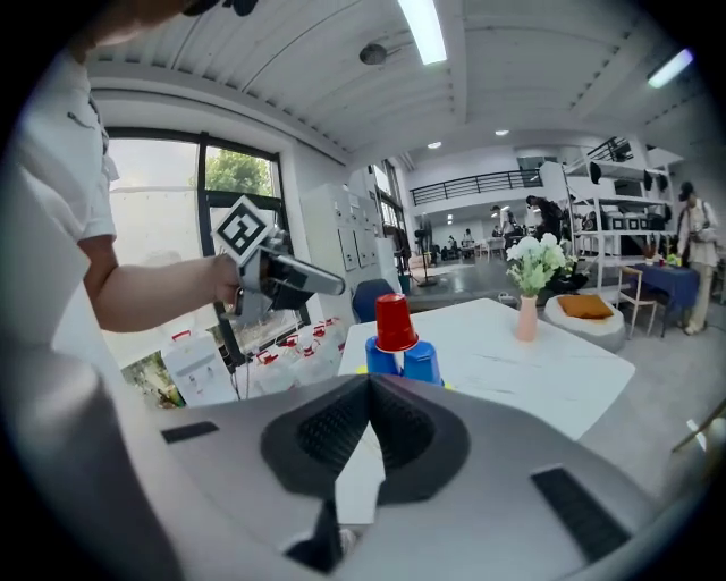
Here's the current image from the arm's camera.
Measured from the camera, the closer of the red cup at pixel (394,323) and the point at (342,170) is the red cup at pixel (394,323).
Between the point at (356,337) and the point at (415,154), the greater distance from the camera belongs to the point at (415,154).
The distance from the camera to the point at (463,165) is 479 cm.
